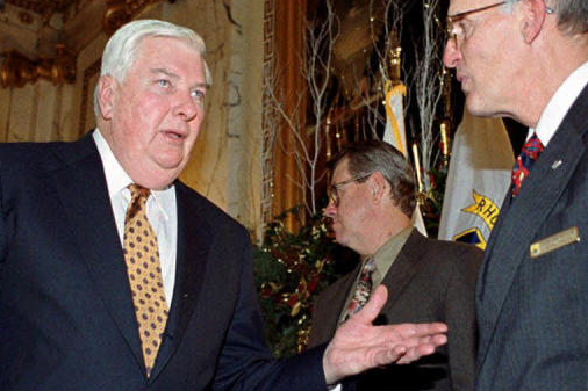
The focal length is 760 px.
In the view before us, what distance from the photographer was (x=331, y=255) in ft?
12.6

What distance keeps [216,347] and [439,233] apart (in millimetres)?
1844

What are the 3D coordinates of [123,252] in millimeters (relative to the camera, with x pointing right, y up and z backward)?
(-418, -139, -1840)

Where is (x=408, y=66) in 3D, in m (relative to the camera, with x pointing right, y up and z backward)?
(0.62, 0.70, -4.38)

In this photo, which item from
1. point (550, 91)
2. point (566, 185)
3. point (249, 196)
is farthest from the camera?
point (249, 196)

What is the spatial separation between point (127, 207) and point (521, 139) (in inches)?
94.2

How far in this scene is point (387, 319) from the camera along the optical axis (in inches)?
96.6

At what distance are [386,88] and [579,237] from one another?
8.87ft

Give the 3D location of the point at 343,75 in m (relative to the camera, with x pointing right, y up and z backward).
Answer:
(0.30, 0.74, -4.91)

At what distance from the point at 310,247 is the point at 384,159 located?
100cm

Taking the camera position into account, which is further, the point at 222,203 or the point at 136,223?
the point at 222,203

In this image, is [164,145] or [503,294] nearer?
[503,294]

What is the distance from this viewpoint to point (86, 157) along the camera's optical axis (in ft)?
6.50

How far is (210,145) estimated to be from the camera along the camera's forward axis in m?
5.77

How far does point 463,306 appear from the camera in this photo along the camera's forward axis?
240 cm

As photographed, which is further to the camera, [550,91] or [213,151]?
[213,151]

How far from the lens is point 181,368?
1.78 m

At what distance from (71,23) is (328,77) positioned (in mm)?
4801

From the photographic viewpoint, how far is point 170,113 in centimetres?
215

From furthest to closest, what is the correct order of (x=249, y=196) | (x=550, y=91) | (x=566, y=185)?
(x=249, y=196)
(x=550, y=91)
(x=566, y=185)

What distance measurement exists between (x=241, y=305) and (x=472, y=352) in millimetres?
709

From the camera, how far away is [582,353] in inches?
55.0

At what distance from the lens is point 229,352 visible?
82.3 inches
